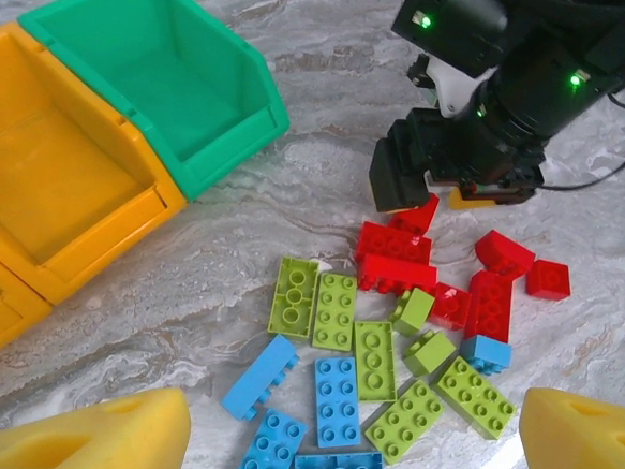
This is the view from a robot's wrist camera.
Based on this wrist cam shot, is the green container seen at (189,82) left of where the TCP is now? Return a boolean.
true
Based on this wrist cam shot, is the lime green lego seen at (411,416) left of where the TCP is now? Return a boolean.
false
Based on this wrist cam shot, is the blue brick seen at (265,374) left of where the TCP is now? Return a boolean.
true
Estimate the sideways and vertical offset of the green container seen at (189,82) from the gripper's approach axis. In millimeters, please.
left: 165 millimeters and up: 47 millimeters
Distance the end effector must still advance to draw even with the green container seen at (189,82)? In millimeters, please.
381 millimeters
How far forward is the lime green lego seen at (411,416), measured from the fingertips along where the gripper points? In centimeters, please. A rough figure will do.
18 centimeters
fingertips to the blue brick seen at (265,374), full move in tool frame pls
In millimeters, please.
left: 63 millimeters, down: 136 millimeters and forward: 165 millimeters
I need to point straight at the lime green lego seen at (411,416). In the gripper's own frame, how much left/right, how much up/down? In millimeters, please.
right: 46 millimeters and down: 187 millimeters
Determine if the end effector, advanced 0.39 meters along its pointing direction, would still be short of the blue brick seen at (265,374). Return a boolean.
false
